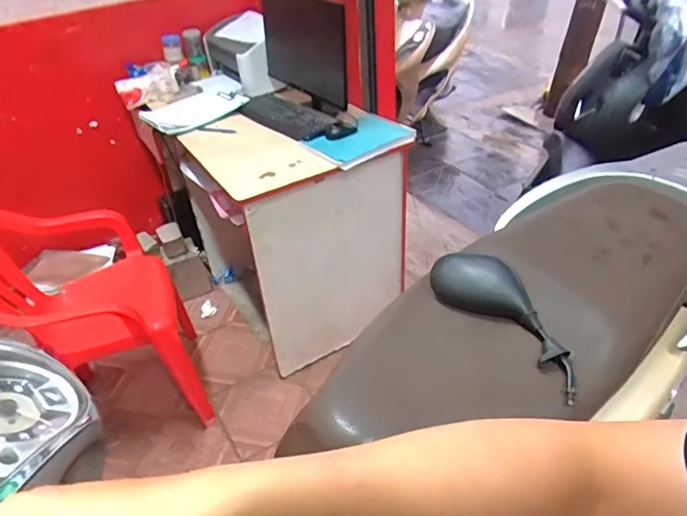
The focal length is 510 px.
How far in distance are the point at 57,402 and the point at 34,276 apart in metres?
1.992

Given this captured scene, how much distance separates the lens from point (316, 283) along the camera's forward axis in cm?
168.1

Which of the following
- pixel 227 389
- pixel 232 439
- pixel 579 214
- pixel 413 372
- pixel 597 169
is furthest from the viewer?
pixel 227 389

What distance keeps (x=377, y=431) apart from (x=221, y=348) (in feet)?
4.380

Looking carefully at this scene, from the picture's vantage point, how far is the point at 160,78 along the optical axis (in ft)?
6.621

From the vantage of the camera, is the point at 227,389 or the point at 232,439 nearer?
the point at 232,439

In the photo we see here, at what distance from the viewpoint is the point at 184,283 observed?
2113 millimetres

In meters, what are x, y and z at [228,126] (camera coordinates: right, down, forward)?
(-0.391, -0.447, 1.728)

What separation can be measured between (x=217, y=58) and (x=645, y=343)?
6.135 ft

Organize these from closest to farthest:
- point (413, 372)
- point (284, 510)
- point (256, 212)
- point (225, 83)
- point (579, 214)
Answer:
point (284, 510)
point (413, 372)
point (579, 214)
point (256, 212)
point (225, 83)

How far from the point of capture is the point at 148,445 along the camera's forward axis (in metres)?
1.663

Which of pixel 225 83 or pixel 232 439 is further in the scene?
pixel 225 83

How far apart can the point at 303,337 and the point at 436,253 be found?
2.745 feet

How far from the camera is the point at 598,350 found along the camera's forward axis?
72.6 centimetres

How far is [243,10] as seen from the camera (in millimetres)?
2326

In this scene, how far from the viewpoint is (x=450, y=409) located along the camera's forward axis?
0.684 meters

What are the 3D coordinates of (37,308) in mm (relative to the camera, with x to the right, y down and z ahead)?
(-922, 153, 1536)

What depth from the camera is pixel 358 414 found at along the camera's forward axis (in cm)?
68.5

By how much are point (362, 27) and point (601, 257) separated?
6.525 feet

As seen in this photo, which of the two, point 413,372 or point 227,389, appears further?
point 227,389

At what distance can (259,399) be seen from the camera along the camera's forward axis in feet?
5.693

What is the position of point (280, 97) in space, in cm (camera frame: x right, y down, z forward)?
(-23.6, -60.4, 191.9)

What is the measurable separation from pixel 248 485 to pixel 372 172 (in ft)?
4.280
